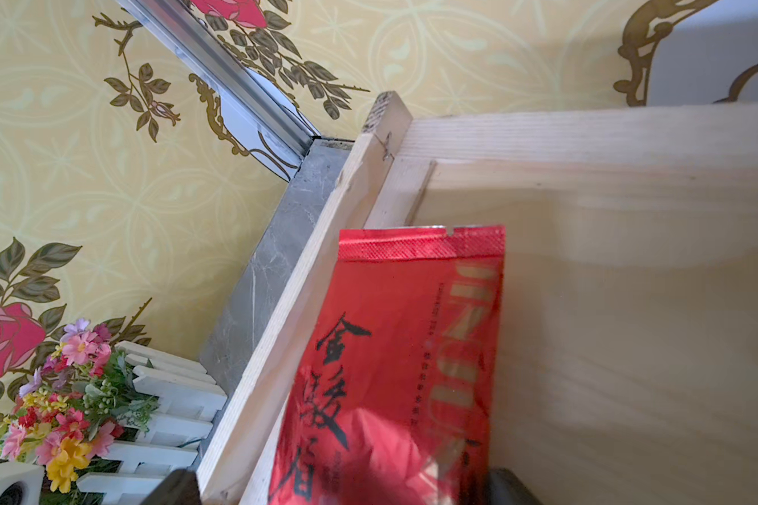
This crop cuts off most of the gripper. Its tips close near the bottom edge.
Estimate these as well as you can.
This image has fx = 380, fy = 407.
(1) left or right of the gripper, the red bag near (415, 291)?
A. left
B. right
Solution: B.
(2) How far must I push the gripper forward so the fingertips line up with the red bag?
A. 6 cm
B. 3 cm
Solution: B.
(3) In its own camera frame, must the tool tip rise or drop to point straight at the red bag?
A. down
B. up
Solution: B.
